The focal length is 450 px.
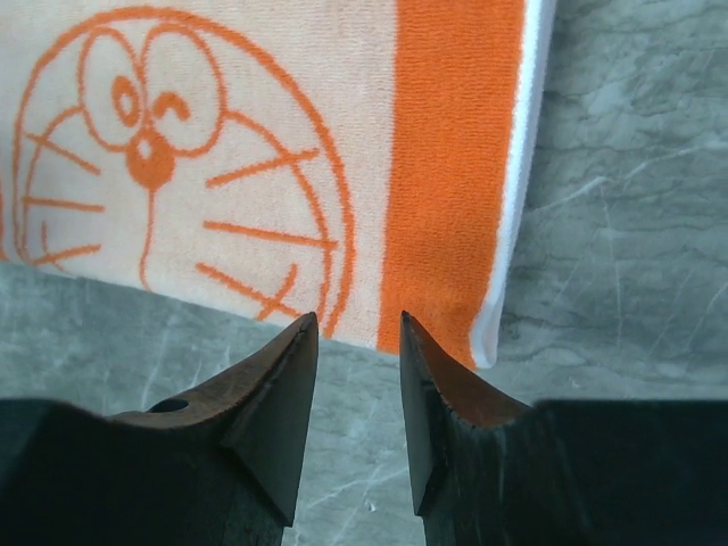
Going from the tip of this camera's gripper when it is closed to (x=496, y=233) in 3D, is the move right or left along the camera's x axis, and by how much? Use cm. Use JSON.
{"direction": "right", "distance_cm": 5.1}

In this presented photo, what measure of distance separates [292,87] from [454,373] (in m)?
0.143

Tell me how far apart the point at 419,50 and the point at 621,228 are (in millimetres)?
102

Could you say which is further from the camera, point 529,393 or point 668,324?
point 529,393

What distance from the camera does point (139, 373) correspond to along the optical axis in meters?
0.301

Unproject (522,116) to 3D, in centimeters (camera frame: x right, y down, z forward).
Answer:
(5.1, -5.2, 15.2)

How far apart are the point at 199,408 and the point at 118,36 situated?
0.731 ft

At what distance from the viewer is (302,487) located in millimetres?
268

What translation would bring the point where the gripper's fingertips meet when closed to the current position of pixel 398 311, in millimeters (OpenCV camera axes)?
(16, -1, 42)

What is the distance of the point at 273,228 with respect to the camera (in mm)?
206

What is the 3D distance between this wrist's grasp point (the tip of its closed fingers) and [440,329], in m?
0.051

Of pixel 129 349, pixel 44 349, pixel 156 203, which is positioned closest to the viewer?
pixel 156 203

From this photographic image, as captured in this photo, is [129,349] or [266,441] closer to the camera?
[266,441]

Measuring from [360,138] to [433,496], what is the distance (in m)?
0.142

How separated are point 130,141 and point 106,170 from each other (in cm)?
2.6

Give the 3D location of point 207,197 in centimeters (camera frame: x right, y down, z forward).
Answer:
(-8.1, -3.6, 21.8)

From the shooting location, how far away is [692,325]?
170 millimetres

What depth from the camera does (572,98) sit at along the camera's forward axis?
0.168 m

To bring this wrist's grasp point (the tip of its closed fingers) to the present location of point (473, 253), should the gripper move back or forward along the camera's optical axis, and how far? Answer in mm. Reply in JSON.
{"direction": "forward", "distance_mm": 24}

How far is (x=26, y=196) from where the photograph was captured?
10.52 inches

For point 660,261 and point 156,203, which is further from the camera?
point 156,203

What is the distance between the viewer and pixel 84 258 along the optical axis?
25.5 cm

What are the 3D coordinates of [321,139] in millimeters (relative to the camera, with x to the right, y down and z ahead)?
(-21, -55, 186)

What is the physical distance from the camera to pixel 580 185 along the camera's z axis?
0.570ft

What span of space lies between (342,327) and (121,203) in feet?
0.470

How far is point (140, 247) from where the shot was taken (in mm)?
240

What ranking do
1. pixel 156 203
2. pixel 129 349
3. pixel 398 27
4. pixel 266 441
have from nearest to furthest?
1. pixel 266 441
2. pixel 398 27
3. pixel 156 203
4. pixel 129 349
